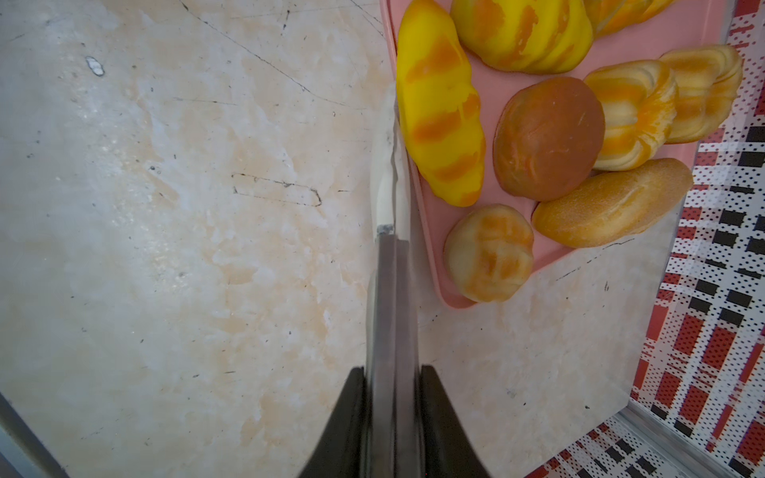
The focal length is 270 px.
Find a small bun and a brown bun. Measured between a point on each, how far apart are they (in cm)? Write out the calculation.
Small bun: pixel (490, 241), depth ≈ 21.1 cm
Brown bun: pixel (551, 128), depth ≈ 19.6 cm
Gap across the image ≈ 8.7 cm
Depth gap = 21.1 - 19.6 = 1.5 cm
Total distance = √(gap across the image² + depth gap²) = √(8.7² + 1.5²) = 8.8 cm
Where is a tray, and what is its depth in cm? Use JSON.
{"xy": [689, 25], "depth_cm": 28.2}
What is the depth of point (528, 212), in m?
0.270
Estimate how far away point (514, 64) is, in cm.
19.8
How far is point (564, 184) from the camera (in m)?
0.217
